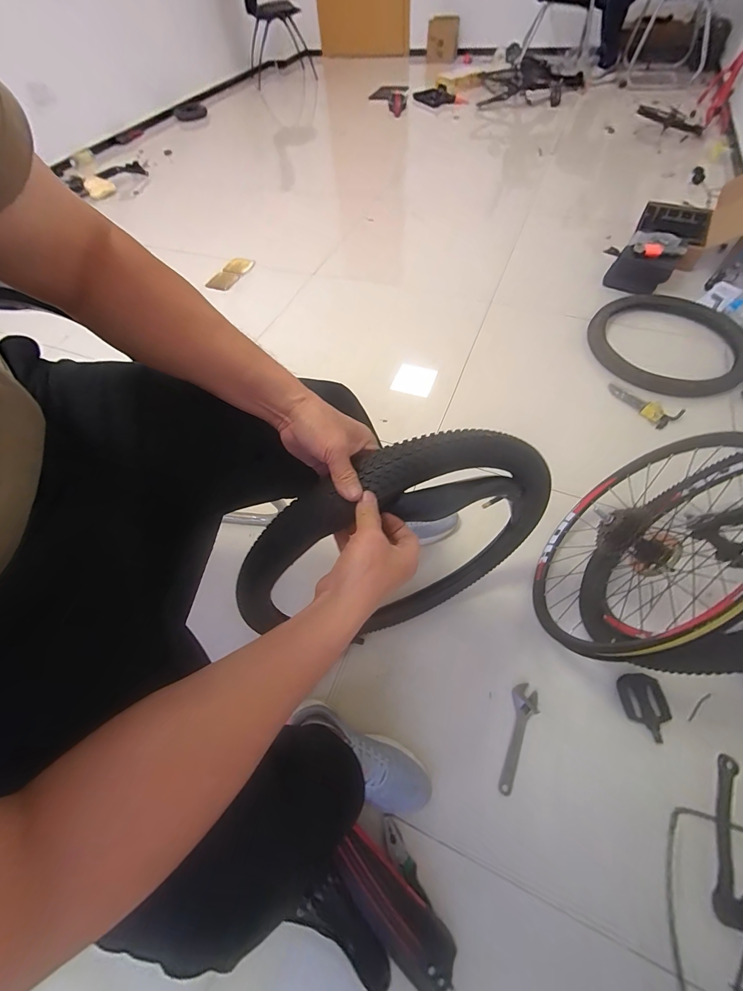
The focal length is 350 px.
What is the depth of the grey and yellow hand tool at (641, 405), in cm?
108.4
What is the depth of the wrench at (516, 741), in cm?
67.2
